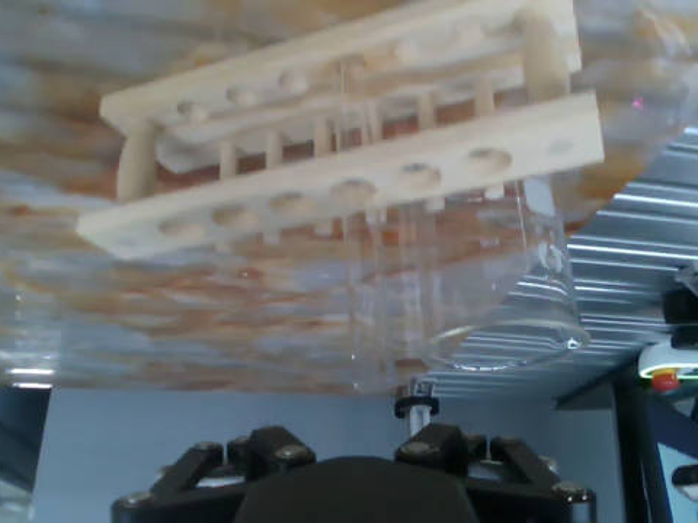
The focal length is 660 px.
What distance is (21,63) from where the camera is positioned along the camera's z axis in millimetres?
325

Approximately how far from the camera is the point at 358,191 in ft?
0.930

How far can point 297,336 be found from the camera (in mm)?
718

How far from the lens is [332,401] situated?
104.5 centimetres

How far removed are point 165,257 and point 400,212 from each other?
0.196 m

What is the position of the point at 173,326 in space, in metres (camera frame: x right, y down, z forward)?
(-0.179, 0.066, 0.679)

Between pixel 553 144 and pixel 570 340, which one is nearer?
pixel 553 144

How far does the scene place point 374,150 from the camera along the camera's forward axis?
0.864 feet

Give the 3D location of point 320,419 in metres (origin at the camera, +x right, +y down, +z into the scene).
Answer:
(-0.044, 0.249, 1.039)

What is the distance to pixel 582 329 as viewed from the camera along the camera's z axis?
1.116 ft

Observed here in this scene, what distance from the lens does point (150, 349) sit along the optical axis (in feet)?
2.454

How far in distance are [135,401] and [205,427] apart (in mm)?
113

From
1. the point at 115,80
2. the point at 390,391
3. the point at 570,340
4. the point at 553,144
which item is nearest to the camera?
the point at 553,144

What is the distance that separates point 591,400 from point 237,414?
0.541m

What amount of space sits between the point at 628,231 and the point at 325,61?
0.307 meters

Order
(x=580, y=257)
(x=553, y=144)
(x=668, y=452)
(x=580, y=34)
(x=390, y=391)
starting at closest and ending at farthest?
(x=553, y=144) < (x=580, y=34) < (x=580, y=257) < (x=668, y=452) < (x=390, y=391)

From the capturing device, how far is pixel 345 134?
0.360m

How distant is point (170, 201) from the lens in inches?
11.74

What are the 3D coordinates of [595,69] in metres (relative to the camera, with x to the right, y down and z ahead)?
(0.126, -0.098, 0.333)

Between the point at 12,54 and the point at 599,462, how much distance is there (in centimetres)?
104.8

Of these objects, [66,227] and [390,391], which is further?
[390,391]

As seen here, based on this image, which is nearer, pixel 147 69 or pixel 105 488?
pixel 147 69

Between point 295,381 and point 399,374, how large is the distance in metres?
0.140
